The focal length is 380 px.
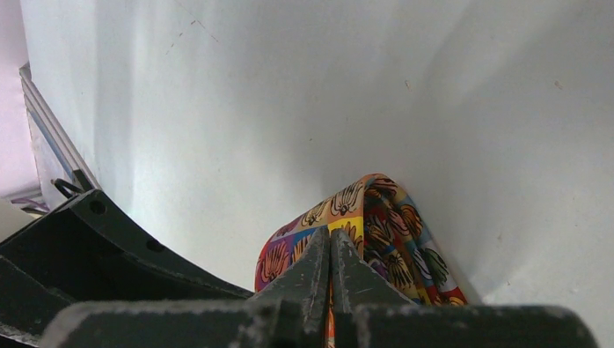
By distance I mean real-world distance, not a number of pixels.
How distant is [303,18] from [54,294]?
16.2cm

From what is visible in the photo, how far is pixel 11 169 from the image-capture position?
2.409 ft

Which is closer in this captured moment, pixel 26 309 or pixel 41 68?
pixel 26 309

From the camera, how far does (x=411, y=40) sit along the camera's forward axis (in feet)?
0.49

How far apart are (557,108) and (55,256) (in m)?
0.21

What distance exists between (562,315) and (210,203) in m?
0.29

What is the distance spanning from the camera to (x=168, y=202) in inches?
14.17

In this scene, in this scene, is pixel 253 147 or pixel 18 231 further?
pixel 253 147

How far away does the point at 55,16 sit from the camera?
17.07 inches

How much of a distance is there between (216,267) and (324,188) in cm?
16.6

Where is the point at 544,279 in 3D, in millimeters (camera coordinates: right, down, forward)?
(90, 40, 135)

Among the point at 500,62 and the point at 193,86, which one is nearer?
the point at 500,62

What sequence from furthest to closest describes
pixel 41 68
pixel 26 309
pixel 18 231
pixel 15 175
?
pixel 15 175 → pixel 41 68 → pixel 18 231 → pixel 26 309

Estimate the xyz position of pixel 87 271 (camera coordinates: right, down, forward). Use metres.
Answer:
(-0.101, 0.045, 0.179)

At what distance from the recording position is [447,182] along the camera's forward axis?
0.15 m

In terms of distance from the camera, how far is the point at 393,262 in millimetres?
160

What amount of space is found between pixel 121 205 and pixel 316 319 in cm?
45.2

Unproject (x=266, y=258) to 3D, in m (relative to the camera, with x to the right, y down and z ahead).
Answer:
(-0.019, 0.040, 0.178)

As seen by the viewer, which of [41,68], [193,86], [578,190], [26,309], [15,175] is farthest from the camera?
[15,175]

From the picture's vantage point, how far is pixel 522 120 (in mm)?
127

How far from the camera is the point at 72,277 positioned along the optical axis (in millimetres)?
173

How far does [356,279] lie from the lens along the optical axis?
9.0cm

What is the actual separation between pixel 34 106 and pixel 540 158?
2.344 feet
